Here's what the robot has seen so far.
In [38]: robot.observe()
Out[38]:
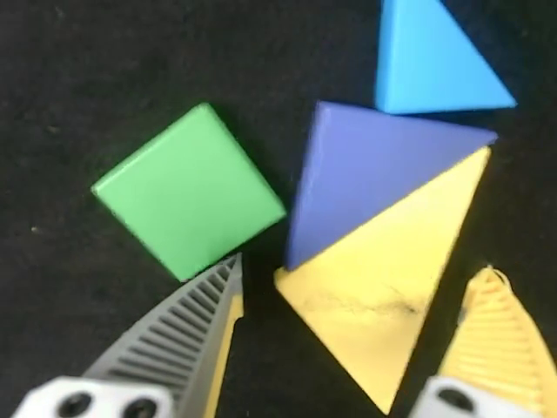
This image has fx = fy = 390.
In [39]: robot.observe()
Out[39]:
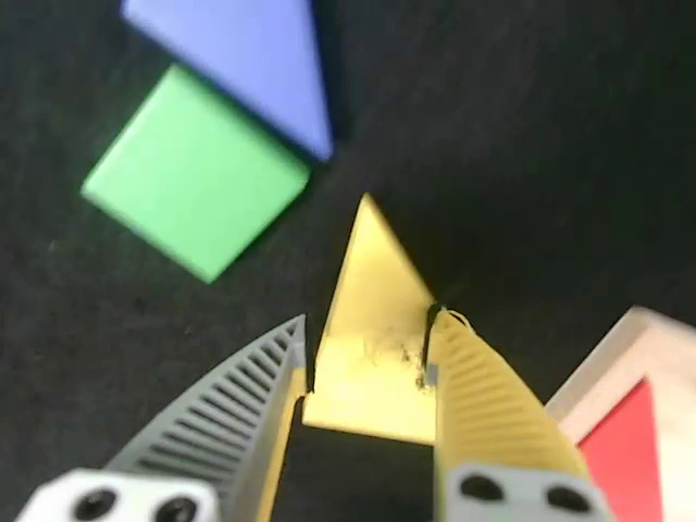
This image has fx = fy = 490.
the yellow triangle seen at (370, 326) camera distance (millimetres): 128
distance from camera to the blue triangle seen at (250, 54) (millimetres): 99
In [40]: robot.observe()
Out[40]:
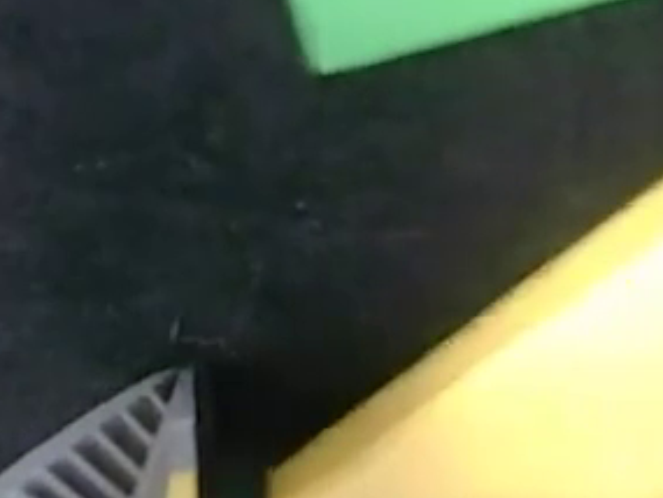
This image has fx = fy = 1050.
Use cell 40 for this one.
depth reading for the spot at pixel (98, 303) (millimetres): 108
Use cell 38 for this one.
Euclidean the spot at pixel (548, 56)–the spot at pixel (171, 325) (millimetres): 120
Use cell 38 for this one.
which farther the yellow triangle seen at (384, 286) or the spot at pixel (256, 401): spot at pixel (256, 401)
